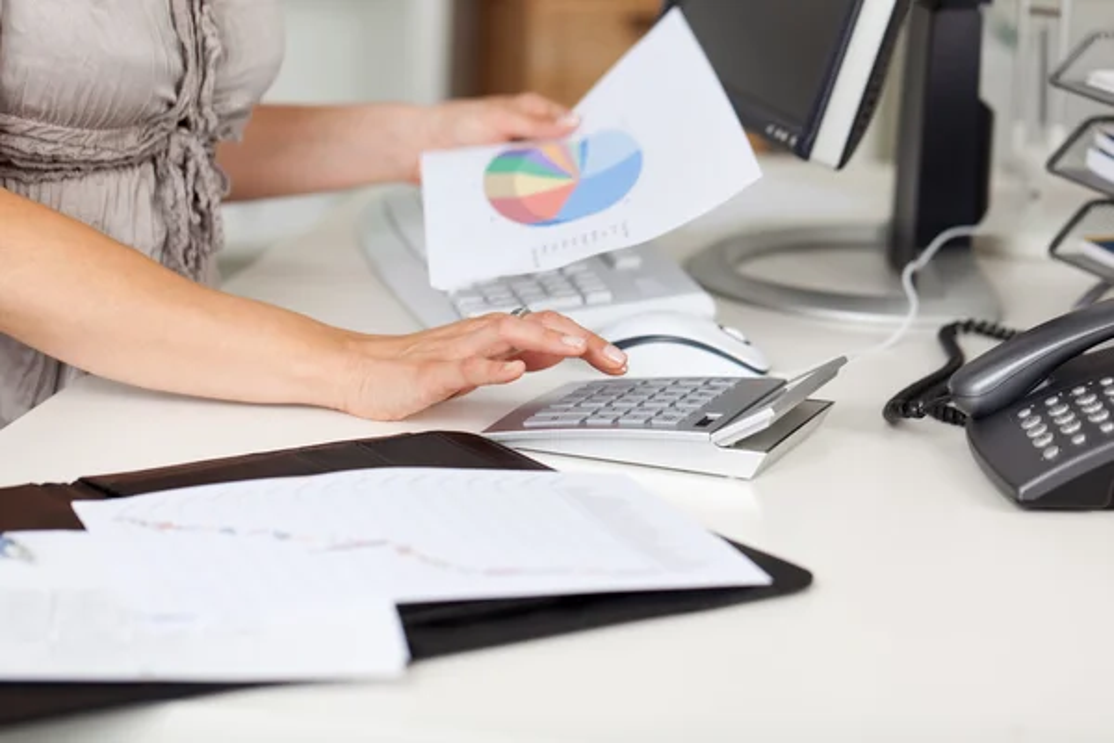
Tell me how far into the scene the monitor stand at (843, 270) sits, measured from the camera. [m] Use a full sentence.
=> The estimated depth of the monitor stand at (843, 270) from the camera is 1.619 m.
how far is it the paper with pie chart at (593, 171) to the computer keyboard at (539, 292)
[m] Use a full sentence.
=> The segment joining the paper with pie chart at (593, 171) and the computer keyboard at (539, 292) has a length of 0.083 m.
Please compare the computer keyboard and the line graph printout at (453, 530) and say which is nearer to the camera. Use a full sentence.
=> Of the line graph printout at (453, 530) and the computer keyboard, the one nearer the lens is the line graph printout.
